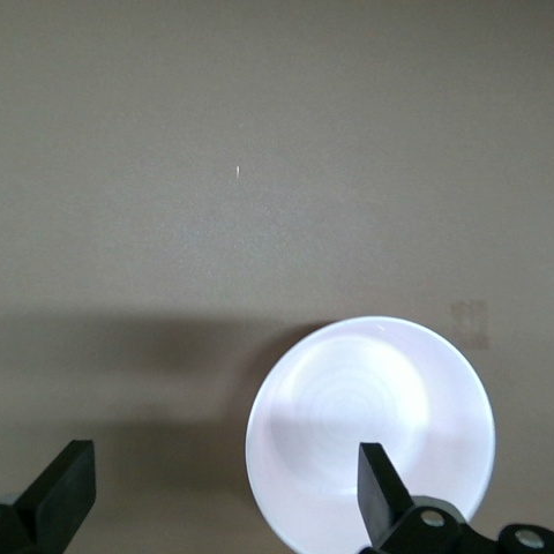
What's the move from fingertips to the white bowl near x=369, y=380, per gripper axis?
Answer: right by 7 centimetres; up by 0 centimetres; forward by 8 centimetres
